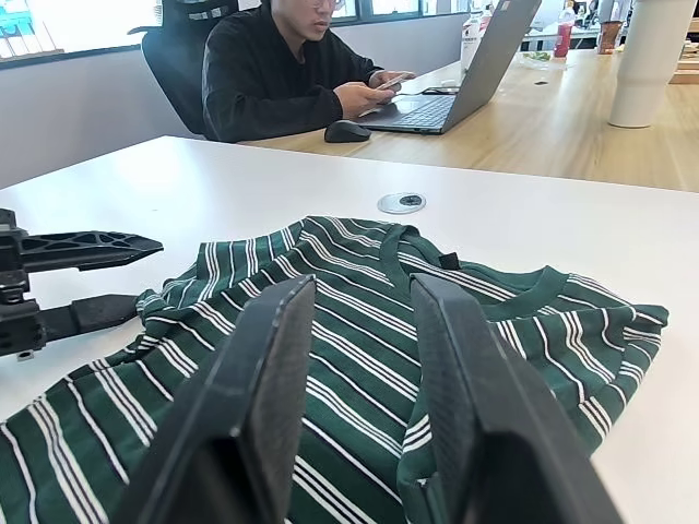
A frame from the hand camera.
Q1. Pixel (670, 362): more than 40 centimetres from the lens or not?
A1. no

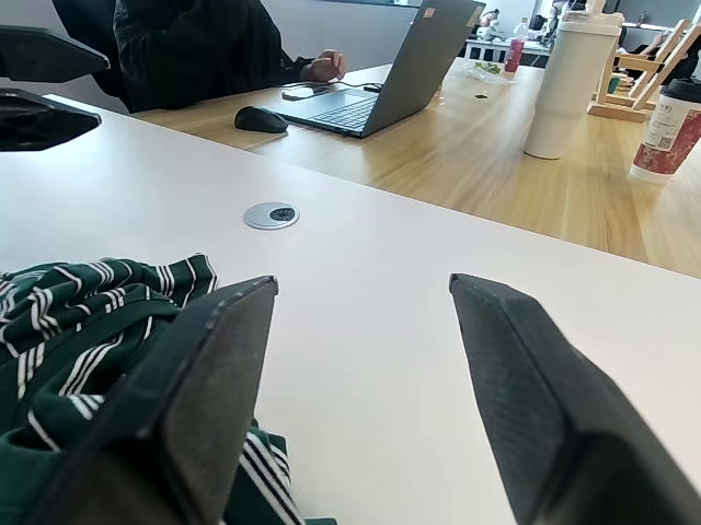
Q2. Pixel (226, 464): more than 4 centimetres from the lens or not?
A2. yes

